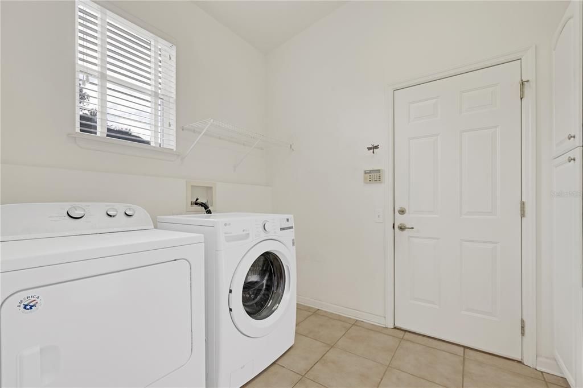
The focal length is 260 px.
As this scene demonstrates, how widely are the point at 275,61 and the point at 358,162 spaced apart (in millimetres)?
1584

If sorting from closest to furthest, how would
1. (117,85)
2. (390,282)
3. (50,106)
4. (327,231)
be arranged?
(50,106)
(117,85)
(390,282)
(327,231)

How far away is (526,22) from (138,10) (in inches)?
103

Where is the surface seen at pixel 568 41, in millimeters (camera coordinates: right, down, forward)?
(1375, -756, 1281)

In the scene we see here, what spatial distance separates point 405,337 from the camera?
194 cm

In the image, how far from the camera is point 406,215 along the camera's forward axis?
2045 millimetres

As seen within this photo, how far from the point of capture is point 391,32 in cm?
212

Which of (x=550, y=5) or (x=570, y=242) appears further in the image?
(x=550, y=5)

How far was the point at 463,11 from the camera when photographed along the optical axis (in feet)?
5.97

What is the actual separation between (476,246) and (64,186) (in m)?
2.60

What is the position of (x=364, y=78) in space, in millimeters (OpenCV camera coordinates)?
(635, -1008, 2258)

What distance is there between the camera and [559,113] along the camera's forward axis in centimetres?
142

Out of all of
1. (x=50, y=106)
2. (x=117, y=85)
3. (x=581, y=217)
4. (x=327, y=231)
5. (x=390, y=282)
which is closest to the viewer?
(x=581, y=217)

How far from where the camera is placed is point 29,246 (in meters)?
0.92

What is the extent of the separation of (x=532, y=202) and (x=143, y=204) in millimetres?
2504

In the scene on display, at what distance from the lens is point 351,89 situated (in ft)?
7.64

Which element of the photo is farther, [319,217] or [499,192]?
[319,217]

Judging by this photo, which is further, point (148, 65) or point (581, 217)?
point (148, 65)

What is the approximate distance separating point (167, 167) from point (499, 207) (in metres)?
2.38

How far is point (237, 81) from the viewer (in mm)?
2641

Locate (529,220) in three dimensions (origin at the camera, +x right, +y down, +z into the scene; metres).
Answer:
(1.47, 0.16, 1.59)

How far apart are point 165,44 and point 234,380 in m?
2.40

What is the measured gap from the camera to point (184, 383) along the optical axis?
1105 mm
